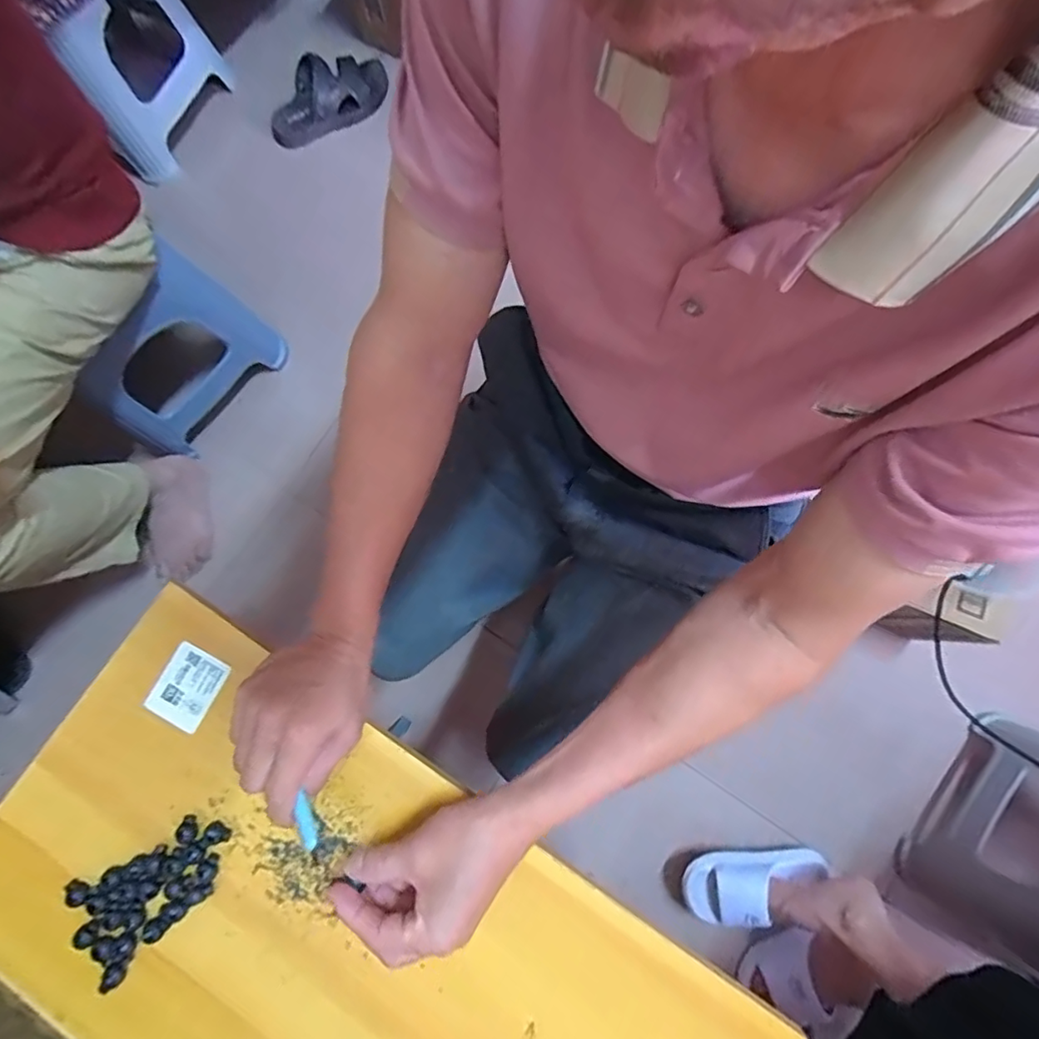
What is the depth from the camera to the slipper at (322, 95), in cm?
109.6
